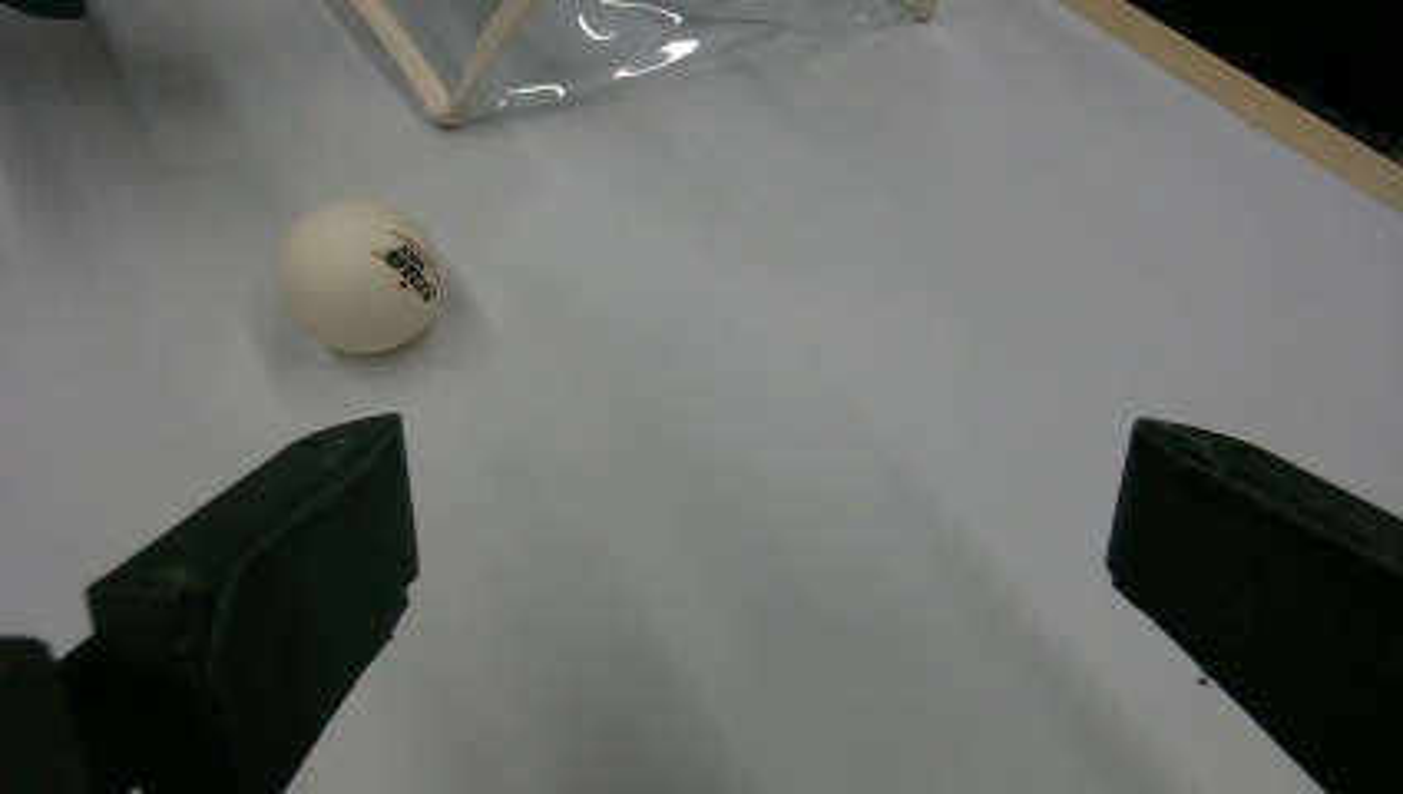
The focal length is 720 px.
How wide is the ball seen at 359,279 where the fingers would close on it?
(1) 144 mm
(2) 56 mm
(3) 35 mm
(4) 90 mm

3

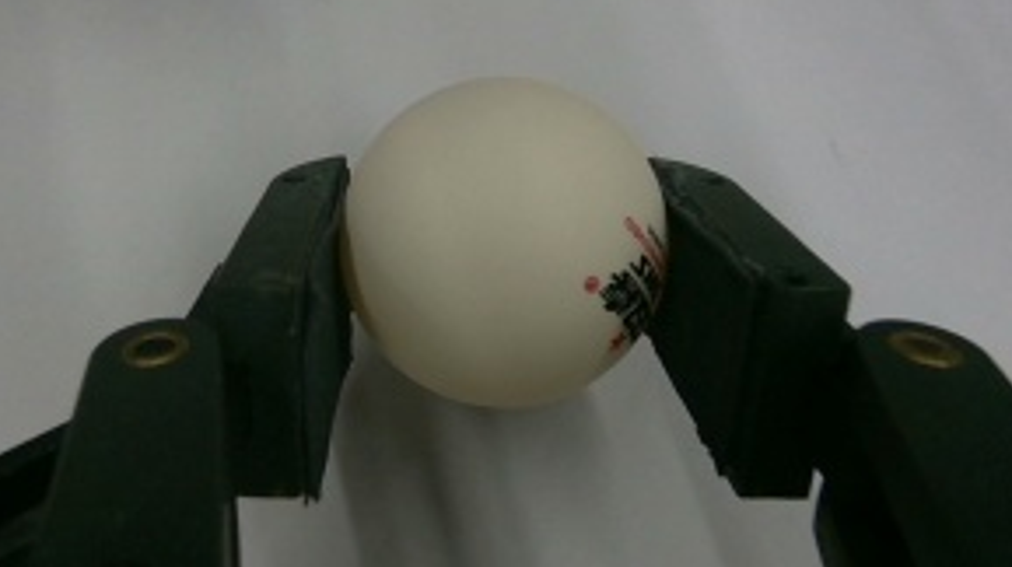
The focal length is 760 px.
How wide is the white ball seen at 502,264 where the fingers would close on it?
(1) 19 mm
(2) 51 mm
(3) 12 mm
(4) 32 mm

4

